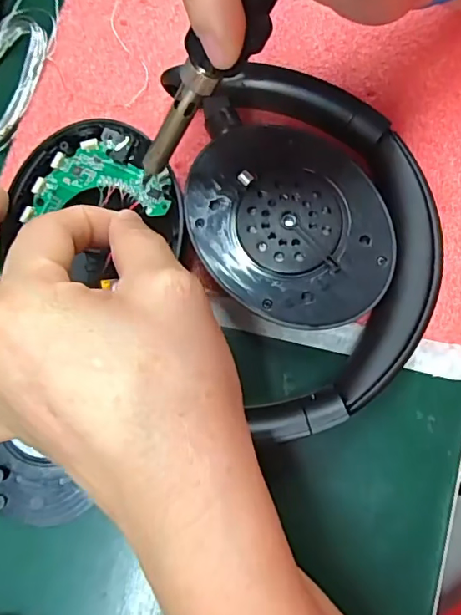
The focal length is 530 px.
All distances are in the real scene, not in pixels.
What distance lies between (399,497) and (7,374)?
16.2 cm

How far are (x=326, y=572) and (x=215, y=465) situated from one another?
11.3 centimetres

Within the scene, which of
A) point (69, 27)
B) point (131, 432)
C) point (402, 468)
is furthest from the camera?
point (69, 27)

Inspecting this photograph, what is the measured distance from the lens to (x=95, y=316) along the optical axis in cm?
15.1

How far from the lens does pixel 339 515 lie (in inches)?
9.00

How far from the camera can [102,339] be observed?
14.9cm

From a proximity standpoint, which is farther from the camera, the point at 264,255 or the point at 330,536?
the point at 330,536

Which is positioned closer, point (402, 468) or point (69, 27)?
point (402, 468)

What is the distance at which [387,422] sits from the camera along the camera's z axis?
0.227 meters

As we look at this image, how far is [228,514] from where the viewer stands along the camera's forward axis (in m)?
0.145

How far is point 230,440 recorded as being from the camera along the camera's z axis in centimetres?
14.9

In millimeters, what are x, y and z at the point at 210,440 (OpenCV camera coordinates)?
(-5, 35, 145)

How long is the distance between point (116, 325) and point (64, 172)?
104 mm

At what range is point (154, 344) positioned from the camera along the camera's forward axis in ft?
0.495

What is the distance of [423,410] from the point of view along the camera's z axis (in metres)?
0.225

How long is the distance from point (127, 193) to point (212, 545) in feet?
0.459

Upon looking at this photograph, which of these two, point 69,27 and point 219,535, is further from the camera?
point 69,27

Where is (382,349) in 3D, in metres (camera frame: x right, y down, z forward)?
(0.058, 0.016, 0.200)

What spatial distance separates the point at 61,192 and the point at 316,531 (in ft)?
0.588

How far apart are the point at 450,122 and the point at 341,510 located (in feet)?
0.599

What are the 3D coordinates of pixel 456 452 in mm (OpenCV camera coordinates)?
(95, 61, 221)

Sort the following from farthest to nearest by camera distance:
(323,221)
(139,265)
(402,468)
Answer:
1. (402,468)
2. (323,221)
3. (139,265)

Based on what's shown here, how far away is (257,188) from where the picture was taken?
206mm
